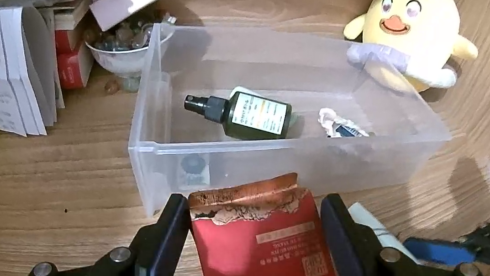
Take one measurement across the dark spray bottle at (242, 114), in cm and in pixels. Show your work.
Real size ≈ 9.5 cm
Edges: (186, 96), (288, 130)
Apparent size = √((288 − 186)² + (130 − 96)²) = 108 px
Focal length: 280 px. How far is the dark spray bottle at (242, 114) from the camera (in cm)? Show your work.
Distance = focal length × real size / apparent size = 280 × 9.5 / 108 = 24.6 cm
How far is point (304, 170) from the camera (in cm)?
19.5
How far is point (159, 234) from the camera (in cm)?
8.8
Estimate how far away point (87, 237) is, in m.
0.167
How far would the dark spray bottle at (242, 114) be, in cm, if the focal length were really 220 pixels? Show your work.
Distance = focal length × real size / apparent size = 220 × 9.5 / 108 = 19.4 cm
